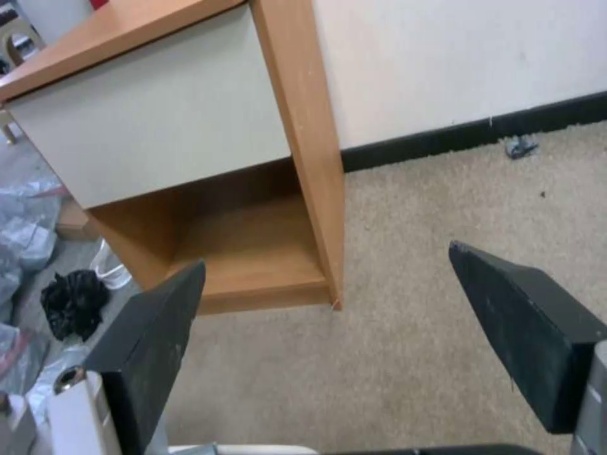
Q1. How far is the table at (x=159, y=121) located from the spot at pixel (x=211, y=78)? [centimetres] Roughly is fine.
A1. 9 cm

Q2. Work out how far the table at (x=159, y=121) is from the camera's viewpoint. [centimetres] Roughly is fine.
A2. 41 cm

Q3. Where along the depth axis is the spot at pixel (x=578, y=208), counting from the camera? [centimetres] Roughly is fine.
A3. 57 cm

